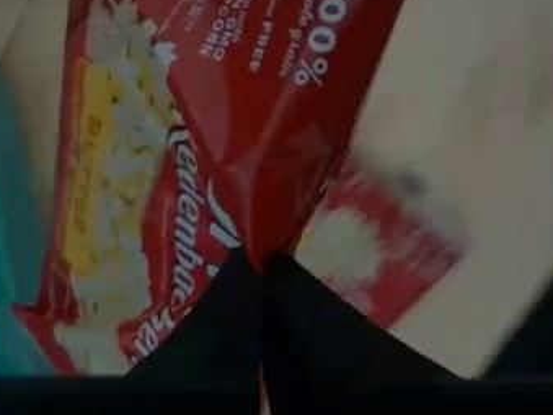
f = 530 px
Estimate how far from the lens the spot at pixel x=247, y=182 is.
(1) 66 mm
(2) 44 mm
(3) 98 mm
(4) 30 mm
3
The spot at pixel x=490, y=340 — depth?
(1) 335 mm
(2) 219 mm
1
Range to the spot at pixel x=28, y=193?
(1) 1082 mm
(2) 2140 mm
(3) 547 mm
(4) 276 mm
4
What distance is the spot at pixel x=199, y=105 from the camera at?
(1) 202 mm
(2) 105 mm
2
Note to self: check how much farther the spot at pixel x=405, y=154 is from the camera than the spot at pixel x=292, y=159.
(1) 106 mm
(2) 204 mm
2
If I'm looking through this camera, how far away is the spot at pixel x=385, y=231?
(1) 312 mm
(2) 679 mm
1
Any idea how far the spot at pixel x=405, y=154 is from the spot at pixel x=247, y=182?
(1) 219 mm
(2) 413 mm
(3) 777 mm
1
